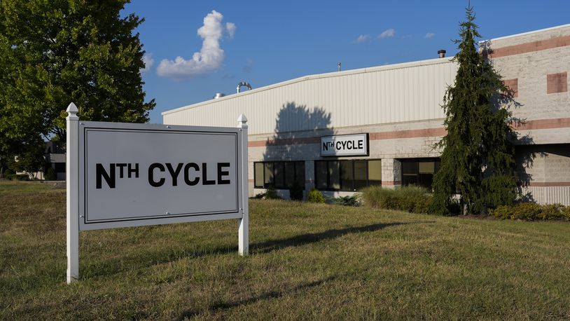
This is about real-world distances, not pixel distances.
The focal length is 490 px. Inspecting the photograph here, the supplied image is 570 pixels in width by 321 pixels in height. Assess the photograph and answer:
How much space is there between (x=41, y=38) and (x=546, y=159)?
21734mm

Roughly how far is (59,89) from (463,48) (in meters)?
16.2

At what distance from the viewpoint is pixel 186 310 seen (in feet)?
16.5

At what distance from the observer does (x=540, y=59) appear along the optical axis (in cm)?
1898

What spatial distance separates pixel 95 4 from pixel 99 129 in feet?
54.2

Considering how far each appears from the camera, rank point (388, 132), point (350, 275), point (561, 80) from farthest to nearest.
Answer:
point (388, 132)
point (561, 80)
point (350, 275)

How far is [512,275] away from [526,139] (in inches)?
570

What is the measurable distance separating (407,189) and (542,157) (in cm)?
545

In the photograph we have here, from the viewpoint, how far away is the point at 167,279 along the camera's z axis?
6.34 meters

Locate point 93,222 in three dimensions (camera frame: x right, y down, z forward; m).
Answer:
(-2.67, 0.87, 6.88)

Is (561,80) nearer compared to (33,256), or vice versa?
(33,256)

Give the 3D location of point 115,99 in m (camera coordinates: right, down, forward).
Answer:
(-7.58, -2.71, 21.98)

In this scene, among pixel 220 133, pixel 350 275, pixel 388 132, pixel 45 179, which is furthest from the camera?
pixel 45 179

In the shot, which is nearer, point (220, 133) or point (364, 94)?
point (220, 133)

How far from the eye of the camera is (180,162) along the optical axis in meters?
7.76

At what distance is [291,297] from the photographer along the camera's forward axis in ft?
17.8

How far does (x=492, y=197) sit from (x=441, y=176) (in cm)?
201

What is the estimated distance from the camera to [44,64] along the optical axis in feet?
68.9

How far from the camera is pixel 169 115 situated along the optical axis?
4019 cm

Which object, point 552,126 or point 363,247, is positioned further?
point 552,126

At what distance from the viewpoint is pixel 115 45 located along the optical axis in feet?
75.4

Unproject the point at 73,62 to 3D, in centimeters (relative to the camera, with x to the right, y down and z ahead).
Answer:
(-909, -424, 2120)

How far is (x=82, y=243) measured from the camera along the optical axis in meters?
9.53
